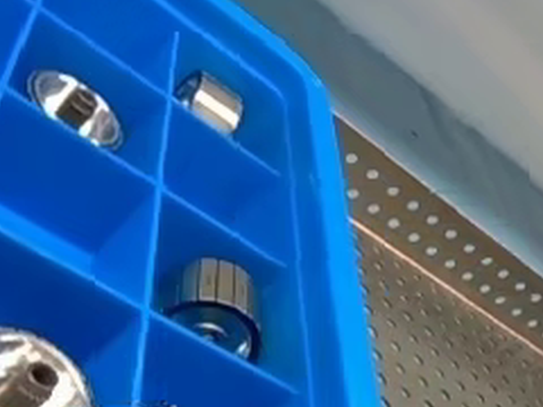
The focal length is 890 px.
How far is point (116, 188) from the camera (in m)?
0.257
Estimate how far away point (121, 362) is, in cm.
22.1
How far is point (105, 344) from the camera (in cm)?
22.8
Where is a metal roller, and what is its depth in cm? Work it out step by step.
Position in the image: (211, 301)
Endpoints: (179, 279), (258, 322)
Apparent span = √((258 − 179)² + (322 − 279)²) = 90 px
Physical span ≈ 2.6 cm
Distance from the camera = focal length × physical span ÷ apparent span = 890 × 2.6 ÷ 90 = 25.7 cm
